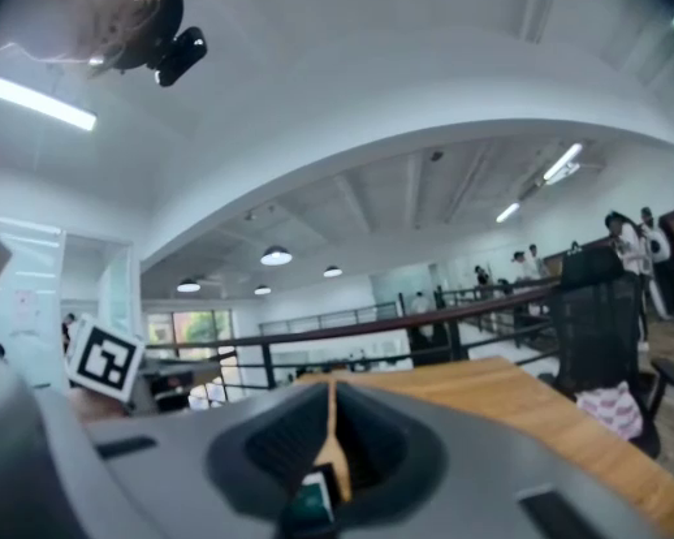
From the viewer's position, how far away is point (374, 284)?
6243mm

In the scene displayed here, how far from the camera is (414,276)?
19.399ft

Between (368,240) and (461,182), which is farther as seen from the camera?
(368,240)

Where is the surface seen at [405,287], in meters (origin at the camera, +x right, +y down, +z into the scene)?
(2.143, 0.533, 5.954)

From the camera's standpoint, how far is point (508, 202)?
4.50 metres

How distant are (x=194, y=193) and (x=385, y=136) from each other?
77.27 inches

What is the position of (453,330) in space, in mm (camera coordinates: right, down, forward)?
(642, 324, 957)

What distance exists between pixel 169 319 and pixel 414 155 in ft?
25.01

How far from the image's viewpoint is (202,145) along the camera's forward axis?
6.370 ft

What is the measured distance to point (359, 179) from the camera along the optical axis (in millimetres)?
3948

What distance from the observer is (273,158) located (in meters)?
1.46

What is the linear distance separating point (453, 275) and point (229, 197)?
229.75 inches

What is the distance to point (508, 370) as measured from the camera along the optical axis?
533mm

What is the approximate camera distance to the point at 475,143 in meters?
2.83

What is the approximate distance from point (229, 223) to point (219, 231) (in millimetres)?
494

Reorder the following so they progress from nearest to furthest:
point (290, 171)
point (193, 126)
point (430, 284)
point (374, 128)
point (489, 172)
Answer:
point (374, 128), point (290, 171), point (193, 126), point (489, 172), point (430, 284)

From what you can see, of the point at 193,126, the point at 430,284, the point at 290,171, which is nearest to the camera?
the point at 290,171

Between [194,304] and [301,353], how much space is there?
3883mm

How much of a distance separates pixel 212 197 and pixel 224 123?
1085 mm

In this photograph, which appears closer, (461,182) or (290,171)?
(290,171)

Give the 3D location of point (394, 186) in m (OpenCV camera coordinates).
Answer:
(1.331, -1.919, 4.314)

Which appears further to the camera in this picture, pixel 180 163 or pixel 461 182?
pixel 461 182

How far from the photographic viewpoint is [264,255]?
10.662ft
